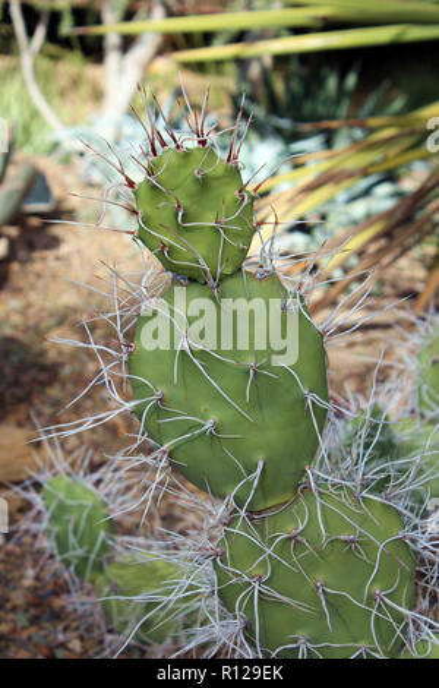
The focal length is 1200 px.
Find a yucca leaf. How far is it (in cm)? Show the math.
Pixel: (218, 22)
Endpoints: (72, 31), (438, 13)
Size in the image = sqrt((438 - 72)^2 + (31 - 13)^2) = 366 px
Real size: about 37.0 cm
Distance = focal length * real size / size in the image = 1200 * 37.0 / 366 = 121.3 cm
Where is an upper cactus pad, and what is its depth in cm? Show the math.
Pixel: (195, 214)
Endpoints: (169, 148), (220, 278)
Size in the image = sqrt((220 - 169)^2 + (278 - 148)^2) = 140 px
Real size: about 7.1 cm
Distance = focal length * real size / size in the image = 1200 * 7.1 / 140 = 60.9 cm
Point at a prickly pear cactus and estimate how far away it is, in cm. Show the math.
Pixel: (231, 387)
Endpoints: (199, 284), (267, 504)
Size in the image = sqrt((267 - 199)^2 + (504 - 284)^2) = 230 px
Real size: about 12.0 cm
Distance = focal length * real size / size in the image = 1200 * 12.0 / 230 = 62.6 cm
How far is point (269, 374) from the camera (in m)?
0.62
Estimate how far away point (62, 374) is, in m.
1.30
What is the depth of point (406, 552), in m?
0.69
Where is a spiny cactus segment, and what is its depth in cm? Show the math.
Pixel: (76, 524)
Endpoints: (60, 476), (94, 577)
Size in the image = sqrt((94 - 60)^2 + (577 - 476)^2) = 107 px
Real size: about 7.8 cm
Distance = focal length * real size / size in the image = 1200 * 7.8 / 107 = 87.5 cm
